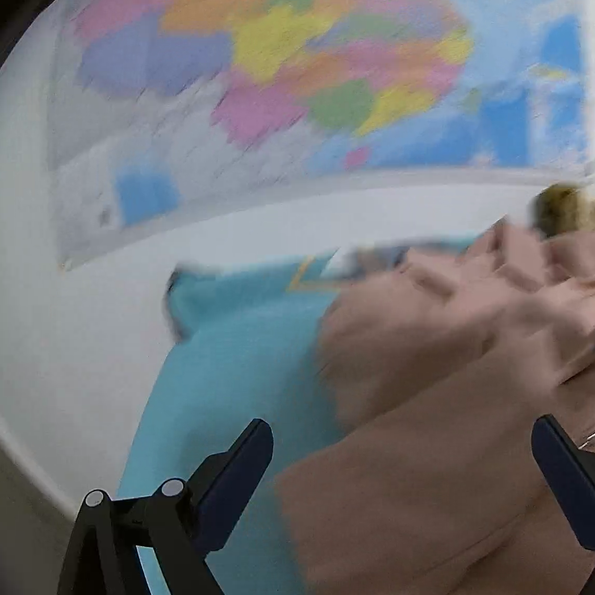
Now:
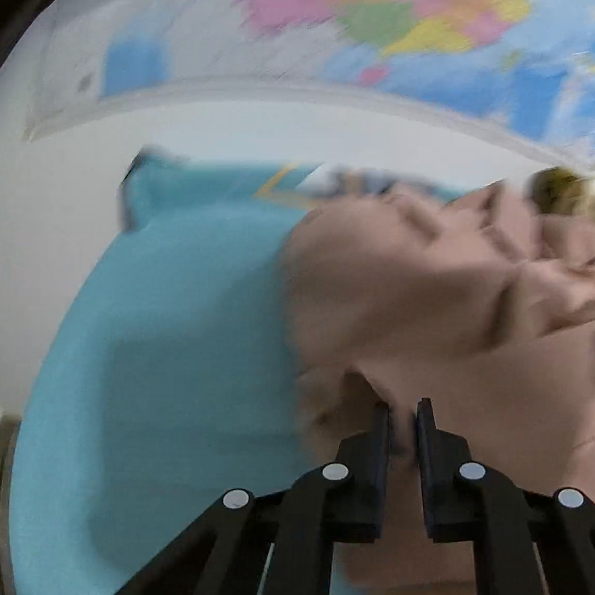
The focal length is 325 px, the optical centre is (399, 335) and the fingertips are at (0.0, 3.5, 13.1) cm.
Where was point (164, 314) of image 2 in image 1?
[227, 410]
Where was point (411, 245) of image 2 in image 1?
[430, 307]
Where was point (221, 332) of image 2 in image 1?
[279, 417]
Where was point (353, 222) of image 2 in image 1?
[374, 300]
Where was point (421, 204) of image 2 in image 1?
[432, 268]
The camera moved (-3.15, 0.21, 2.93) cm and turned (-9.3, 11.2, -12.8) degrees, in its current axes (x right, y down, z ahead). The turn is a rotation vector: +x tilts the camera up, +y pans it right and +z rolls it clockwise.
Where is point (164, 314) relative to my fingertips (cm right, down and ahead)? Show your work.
Match in image 1: (227, 410)
Lens distortion: too large to triangulate
Depth by eye ≈ 20.3 cm
Right of the camera ≈ -18.2 cm
Down from the camera ≈ -1.6 cm
Offset = (right, down, depth) - fingertips = (-18.2, -1.6, 20.3) - (0.0, 3.5, 13.1) = (-18.2, -5.1, 7.2) cm
Between the fingers? no
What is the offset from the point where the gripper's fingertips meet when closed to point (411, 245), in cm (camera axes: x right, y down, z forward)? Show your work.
Match in image 1: (430, 307)
Lens distortion: small
Without the rotation = (430, 307) rotated by (9.3, -11.2, 12.8) degrees = (378, 254)
Shift in x = 378 - 411 = -33 px
Pixels from centre = 378 - 399 = -21 px
Depth = (focal length · move right - pixels from centre · move ahead) / shift = (325 · (-3.15) - (-21) · 2.93) / (-33) = (-1023.75 - (-61.53)) / (-33) = -962.22 / (-33) = 29.2 cm
Right of the camera ≈ 1.1 cm
Down from the camera ≈ -8.5 cm
Offset = (right, down, depth) - fingertips = (1.1, -8.5, 29.2) - (0.0, 3.5, 13.1) = (1.1, -12.0, 16.1) cm
Between the fingers? no
